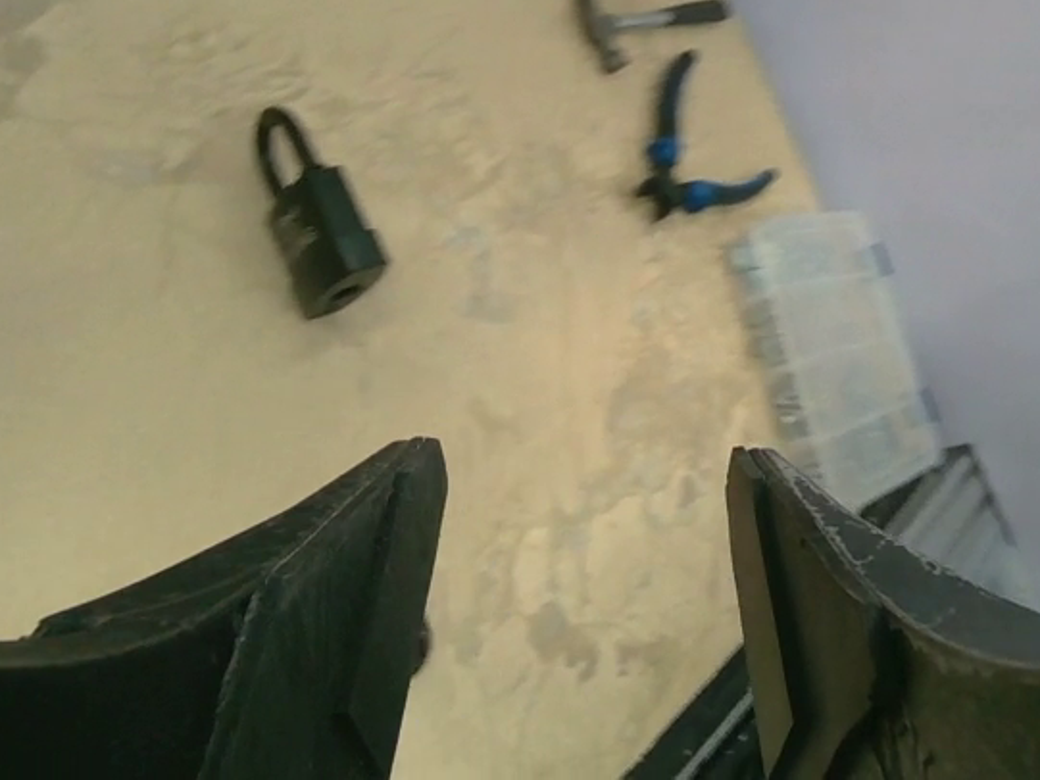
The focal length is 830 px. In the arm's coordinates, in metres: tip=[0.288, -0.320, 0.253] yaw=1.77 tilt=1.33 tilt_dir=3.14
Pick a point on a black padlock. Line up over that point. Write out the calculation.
Black padlock: pixel (329, 246)
Spot straight below the gripper: (211, 579)
Offset right in the picture ≈ 0.007 m
Offset up in the picture ≈ 0.127 m
Picture right, in the arm's axes = (cos(yaw), sin(yaw)) = (cos(1.77), sin(1.77)) = (-0.198, 0.980)
Picture up, in the arm's axes = (-sin(yaw), cos(yaw)) = (-0.980, -0.198)
Move = offset right * picture right + offset up * picture up = 0.007 * (-0.198, 0.980) + 0.127 * (-0.980, -0.198) = (-0.126, -0.018) m
Goal = tip + move = (0.288, -0.320) + (-0.126, -0.018) = (0.162, -0.338) m
Length of the move = sqrt((-0.126)^2 + (-0.018)^2) = 0.127 m
Lined up already (within 0.02 m)? 0.127 >= 0.02, so no
